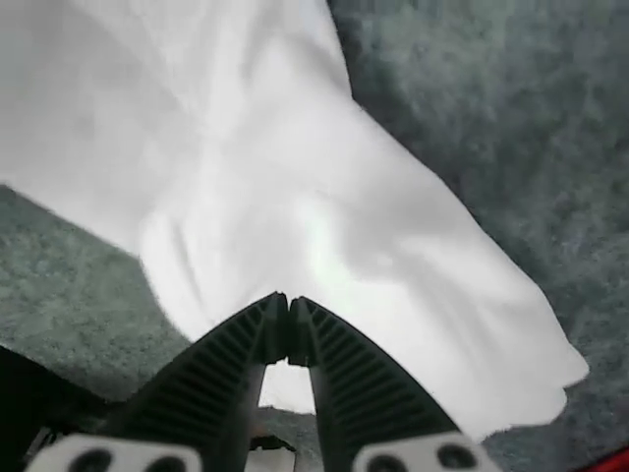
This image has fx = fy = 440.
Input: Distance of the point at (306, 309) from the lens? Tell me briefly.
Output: Approximately 12.5 cm.
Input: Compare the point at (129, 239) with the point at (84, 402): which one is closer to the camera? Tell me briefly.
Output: The point at (129, 239) is nearer the lens.
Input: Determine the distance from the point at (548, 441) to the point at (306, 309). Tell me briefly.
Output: 19.5 cm or so.
